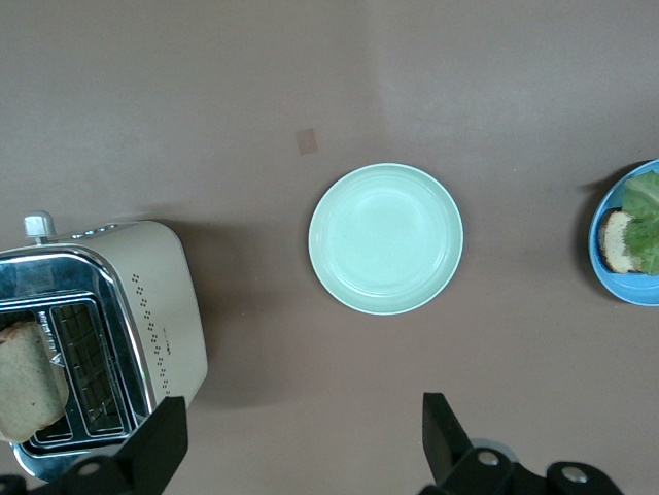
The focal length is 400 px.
Ignore everything else; how wide is the mint-green plate near (385, 231) in inches? Answer in JSON. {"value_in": 7.9}
Which of the two, the blue plate near (634, 288) or the toaster near (108, 291), is further from the camera? Answer in JSON. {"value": "blue plate"}
Out of the bread slice near (33, 384) and the mint-green plate near (385, 231), which is closer in? Answer in JSON. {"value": "bread slice"}
